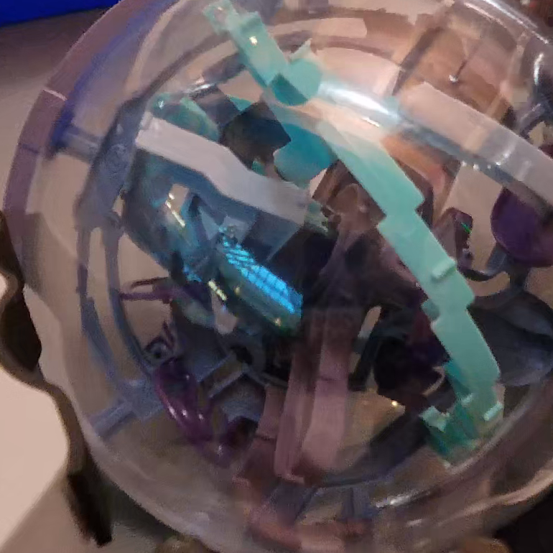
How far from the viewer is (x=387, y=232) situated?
103mm

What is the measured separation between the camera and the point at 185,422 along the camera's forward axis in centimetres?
11.8

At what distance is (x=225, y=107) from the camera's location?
11.3 cm

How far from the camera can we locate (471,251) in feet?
0.357

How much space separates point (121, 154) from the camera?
0.382ft

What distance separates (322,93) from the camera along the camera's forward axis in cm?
10.9

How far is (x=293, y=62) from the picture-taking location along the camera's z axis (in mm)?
112

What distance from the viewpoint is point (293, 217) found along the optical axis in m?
0.108

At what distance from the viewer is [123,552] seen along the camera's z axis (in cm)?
17.2
